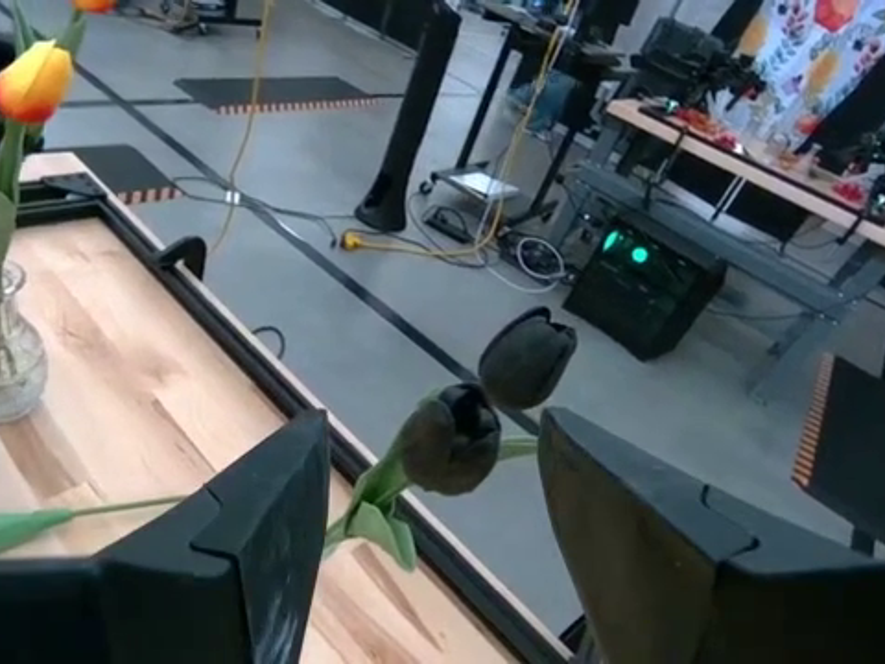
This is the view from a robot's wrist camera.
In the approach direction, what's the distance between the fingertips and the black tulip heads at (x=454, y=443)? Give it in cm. Roughly 7.0 cm.
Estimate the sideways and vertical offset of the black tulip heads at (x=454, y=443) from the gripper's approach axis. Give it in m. 0.013 m right; 0.043 m down.
